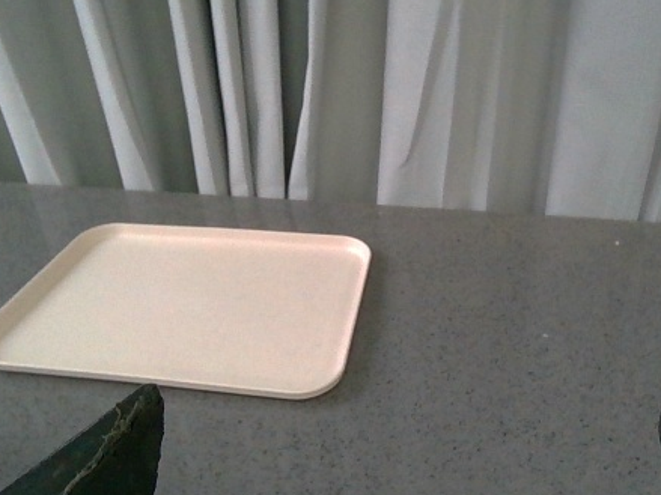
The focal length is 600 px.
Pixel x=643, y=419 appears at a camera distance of 40 cm.
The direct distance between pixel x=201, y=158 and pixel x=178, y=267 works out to 18 cm.
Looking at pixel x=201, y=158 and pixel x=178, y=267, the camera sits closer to pixel x=178, y=267.
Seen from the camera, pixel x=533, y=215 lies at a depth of 67 cm.
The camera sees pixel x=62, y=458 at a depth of 8 cm.
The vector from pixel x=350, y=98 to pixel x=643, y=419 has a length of 43 cm.
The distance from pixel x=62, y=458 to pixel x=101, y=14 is 66 cm.
